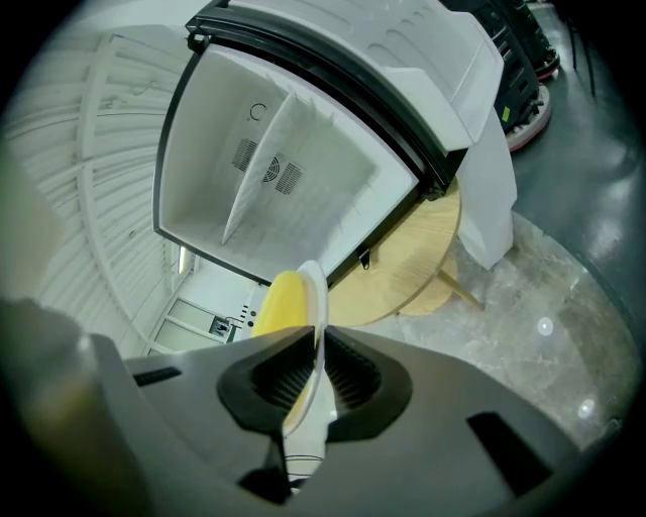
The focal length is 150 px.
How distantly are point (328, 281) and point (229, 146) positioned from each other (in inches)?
18.25

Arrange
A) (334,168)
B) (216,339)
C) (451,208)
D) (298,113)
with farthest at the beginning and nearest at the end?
(216,339)
(334,168)
(298,113)
(451,208)

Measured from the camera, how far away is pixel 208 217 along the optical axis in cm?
36.2

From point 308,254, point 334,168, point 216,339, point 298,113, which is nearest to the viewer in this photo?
point 298,113

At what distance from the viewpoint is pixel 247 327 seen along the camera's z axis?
7.030 ft

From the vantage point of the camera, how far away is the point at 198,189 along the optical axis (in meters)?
0.33

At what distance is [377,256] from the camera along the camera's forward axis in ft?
1.06

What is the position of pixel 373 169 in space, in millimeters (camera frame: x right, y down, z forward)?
(134, -225, 357)

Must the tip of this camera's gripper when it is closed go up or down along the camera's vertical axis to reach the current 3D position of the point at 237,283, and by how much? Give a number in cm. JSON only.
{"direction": "down", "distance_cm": 88.9}

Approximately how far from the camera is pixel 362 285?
0.33 m

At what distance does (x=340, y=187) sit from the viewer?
0.44 metres

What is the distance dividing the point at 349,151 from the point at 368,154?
0.229ft

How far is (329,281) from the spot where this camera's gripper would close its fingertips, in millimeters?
281

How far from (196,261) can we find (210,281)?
2.667ft

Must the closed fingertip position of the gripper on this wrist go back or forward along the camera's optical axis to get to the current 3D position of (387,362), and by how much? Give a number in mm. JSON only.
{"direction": "back", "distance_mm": 47}

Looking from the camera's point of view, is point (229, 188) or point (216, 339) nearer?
point (229, 188)

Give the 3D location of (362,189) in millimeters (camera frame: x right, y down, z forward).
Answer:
(109, -179, 388)

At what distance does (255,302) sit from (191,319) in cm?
335.0

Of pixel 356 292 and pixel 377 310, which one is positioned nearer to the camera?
pixel 377 310

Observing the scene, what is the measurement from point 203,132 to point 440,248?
508 mm

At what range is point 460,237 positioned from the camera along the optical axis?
66.0 centimetres

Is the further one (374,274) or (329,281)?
(329,281)

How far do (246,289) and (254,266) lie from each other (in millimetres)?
5099

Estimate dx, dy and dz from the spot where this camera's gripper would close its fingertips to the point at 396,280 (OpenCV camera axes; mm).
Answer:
(139, -8, 150)

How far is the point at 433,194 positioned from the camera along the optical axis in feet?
0.75

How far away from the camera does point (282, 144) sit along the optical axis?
349 mm

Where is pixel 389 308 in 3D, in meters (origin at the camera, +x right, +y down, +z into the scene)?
(0.114, 0.092, 0.243)
